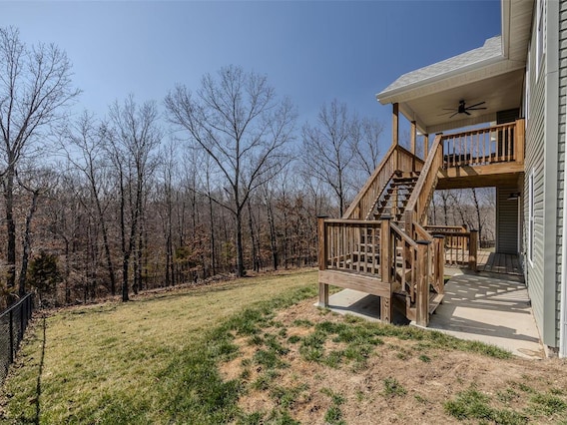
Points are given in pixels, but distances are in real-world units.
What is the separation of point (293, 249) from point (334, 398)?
22.2 metres

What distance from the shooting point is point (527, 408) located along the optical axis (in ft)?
7.19

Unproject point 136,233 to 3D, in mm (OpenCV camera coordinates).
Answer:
(-7864, 1143, 13291)

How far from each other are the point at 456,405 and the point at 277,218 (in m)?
22.5

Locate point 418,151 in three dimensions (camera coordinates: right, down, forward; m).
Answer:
(11.23, -5.12, 21.61)

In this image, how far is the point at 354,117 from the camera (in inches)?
772

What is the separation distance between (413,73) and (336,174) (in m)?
10.8

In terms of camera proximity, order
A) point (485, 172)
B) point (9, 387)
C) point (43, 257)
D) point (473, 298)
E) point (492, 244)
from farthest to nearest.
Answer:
point (492, 244) → point (43, 257) → point (485, 172) → point (473, 298) → point (9, 387)

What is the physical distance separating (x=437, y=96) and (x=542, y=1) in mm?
4295

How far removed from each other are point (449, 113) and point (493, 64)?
316 cm

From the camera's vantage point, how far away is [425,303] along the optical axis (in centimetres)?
410

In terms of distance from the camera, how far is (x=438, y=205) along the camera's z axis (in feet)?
82.2

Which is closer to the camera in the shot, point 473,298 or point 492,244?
point 473,298

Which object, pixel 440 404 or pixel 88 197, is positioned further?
pixel 88 197

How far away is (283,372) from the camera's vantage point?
3148 millimetres

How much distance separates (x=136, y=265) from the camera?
49.1ft

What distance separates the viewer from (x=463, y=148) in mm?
7153

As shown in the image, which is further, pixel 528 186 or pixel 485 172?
pixel 485 172

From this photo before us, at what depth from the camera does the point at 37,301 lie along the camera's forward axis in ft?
39.6

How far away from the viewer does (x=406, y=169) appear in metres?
8.18

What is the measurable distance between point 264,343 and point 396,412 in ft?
6.85

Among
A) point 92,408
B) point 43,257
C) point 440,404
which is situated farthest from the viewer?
point 43,257

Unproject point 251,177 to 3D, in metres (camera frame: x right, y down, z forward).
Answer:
(-2.10, -2.26, 16.16)
